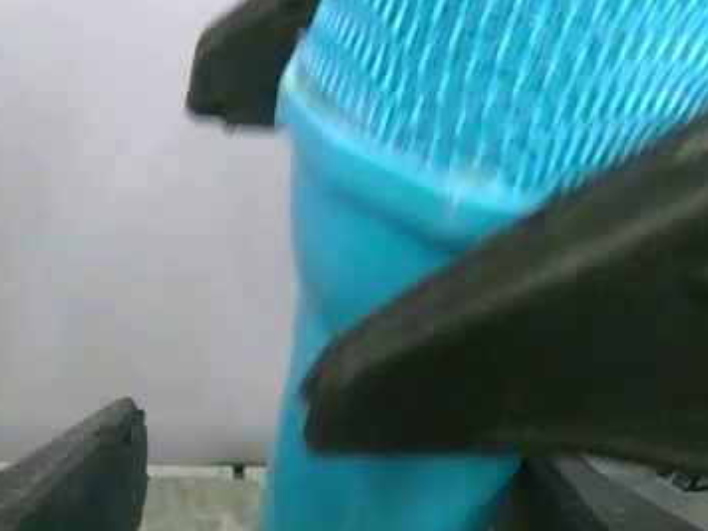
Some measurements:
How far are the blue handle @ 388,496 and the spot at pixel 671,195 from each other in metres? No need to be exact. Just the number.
0.05
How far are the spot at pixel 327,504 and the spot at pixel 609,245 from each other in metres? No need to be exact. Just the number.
0.05
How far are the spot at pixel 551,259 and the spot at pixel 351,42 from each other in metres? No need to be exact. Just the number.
0.03
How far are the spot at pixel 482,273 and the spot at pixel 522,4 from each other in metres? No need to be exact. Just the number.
0.02
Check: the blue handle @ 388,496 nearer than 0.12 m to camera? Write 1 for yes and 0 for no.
1
